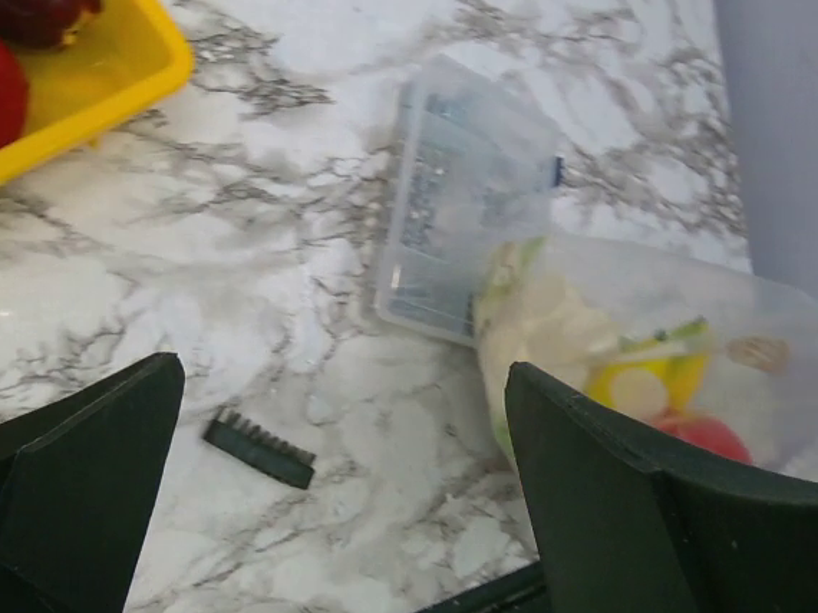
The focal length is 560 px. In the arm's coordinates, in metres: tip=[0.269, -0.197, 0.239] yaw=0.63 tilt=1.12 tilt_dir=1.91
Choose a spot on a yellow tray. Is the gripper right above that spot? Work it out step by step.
Yellow tray: pixel (131, 58)
Spot straight below the gripper: (169, 389)
Error right in the picture ~ -0.037 m
Error up in the picture ~ 0.187 m
Picture right, in the arm's axes = (cos(yaw), sin(yaw)) = (cos(0.63), sin(0.63)) = (0.808, 0.589)
Picture up, in the arm's axes = (-sin(yaw), cos(yaw)) = (-0.589, 0.808)
Move = error right * picture right + error up * picture up = -0.037 * (0.808, 0.589) + 0.187 * (-0.589, 0.808) = (-0.140, 0.129) m
Target = tip + move = (0.269, -0.197) + (-0.140, 0.129) = (0.129, -0.068) m
Distance to move = sqrt((-0.140)**2 + 0.129**2) = 0.190 m
Lined up (within 0.02 m)? 0.190 >= 0.02, so no
